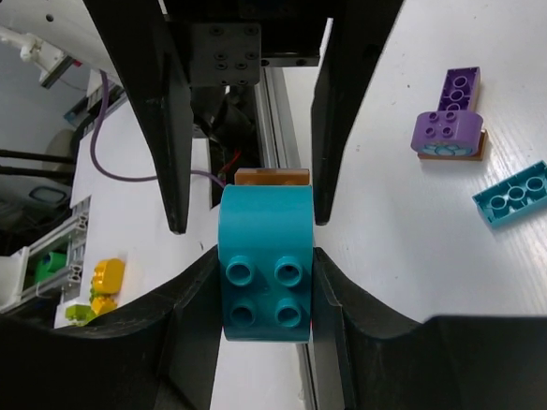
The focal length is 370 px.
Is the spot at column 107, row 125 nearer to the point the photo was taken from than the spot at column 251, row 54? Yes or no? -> No
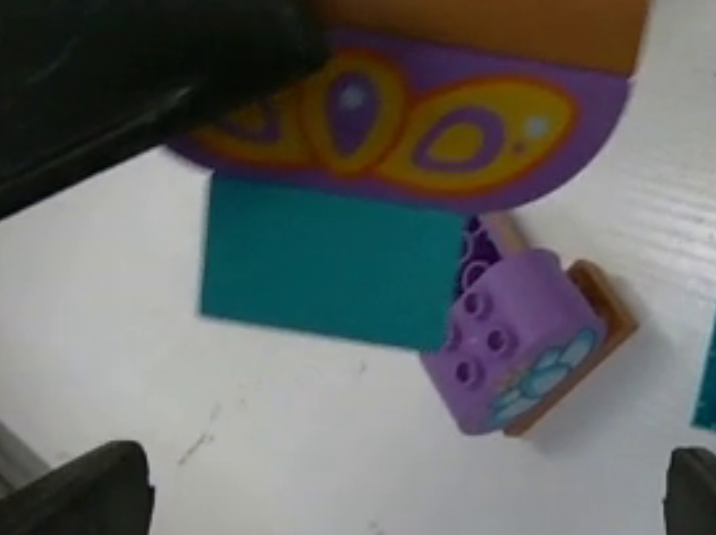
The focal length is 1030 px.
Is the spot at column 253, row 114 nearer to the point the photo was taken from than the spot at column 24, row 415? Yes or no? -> Yes
